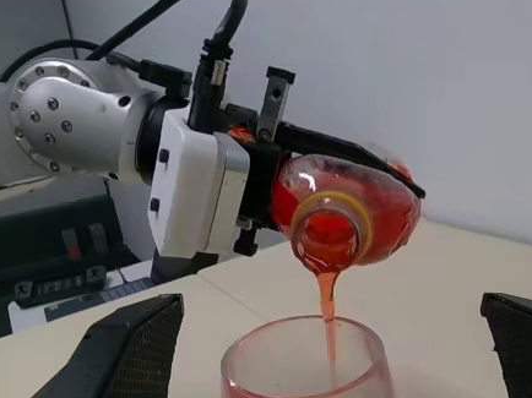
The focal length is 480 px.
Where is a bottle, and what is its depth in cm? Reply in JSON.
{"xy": [345, 213], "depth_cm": 18.8}
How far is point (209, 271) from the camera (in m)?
0.759
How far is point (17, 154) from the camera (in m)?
0.259
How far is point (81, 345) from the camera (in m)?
0.072
